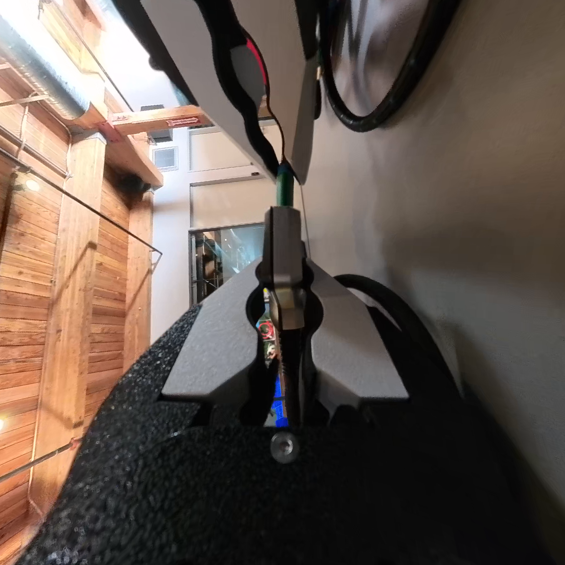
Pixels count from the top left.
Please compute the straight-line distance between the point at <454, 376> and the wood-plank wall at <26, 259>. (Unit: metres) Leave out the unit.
3.68
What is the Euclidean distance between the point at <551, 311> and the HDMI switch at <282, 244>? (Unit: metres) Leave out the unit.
0.08
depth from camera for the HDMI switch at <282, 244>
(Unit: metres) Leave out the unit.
0.10
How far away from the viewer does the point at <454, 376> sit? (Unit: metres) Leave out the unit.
0.08
